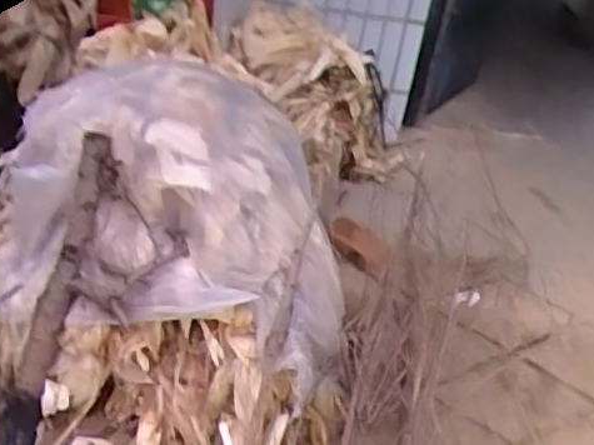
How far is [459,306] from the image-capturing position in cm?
200.5

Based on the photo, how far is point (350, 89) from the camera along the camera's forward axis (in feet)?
6.785

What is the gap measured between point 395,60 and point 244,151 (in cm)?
128.9

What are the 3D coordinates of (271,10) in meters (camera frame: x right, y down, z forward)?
(-0.065, -0.549, 1.918)

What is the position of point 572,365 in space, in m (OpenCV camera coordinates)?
(0.707, 0.368, 1.901)

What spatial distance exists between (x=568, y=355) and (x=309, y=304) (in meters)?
0.784

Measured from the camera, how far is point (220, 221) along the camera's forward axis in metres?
1.450

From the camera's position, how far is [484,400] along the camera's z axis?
1834 millimetres

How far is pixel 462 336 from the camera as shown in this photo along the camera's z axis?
193.5 centimetres

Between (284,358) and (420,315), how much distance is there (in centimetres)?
35.1

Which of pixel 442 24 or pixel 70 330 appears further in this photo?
pixel 442 24

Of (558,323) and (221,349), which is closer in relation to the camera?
(221,349)

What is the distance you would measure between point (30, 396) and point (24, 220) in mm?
381

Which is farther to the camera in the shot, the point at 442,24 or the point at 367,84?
the point at 442,24

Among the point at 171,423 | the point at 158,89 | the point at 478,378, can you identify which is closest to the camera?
the point at 158,89

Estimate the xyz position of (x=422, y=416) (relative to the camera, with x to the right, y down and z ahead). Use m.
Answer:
(0.282, 0.439, 1.670)

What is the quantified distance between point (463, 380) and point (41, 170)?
111.2 centimetres

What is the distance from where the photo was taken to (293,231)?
159.1cm

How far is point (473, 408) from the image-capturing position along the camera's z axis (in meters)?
1.825

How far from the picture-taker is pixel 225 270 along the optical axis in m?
1.493

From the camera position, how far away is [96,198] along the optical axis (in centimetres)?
147.3

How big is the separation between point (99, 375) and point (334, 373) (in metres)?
0.532

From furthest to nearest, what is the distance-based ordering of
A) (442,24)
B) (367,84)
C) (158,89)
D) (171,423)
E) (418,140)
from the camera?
(418,140) > (442,24) > (367,84) > (171,423) > (158,89)
